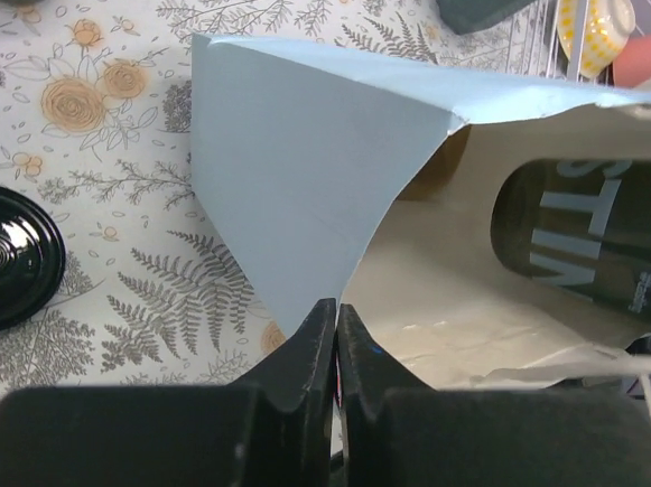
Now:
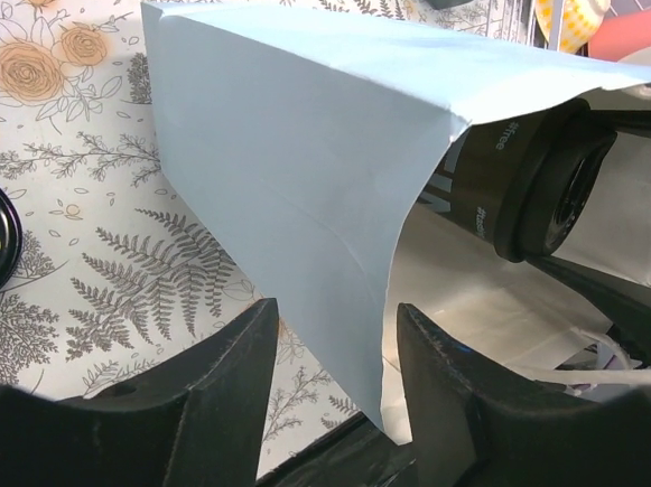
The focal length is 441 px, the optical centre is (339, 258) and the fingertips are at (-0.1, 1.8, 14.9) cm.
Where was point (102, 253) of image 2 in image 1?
[136, 272]
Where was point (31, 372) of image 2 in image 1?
[69, 382]
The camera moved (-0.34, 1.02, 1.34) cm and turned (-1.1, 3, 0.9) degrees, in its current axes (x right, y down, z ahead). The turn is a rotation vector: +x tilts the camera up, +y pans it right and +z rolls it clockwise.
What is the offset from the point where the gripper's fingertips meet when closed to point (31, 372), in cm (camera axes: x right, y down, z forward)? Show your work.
Match in image 1: (69, 382)
Lens distortion: small, but the point shifts too little to triangulate reliably
Estimated depth ≈ 27.7 cm
Right of the camera ≈ -19.6 cm
Down from the camera ≈ 7.3 cm
From the fingertips = (right, down, depth) - fingertips = (-19.6, 7.3, 27.7) - (-0.1, 1.8, 14.9) = (-19.5, 5.5, 12.8) cm
If I closed now, would that point be between the fingertips? no
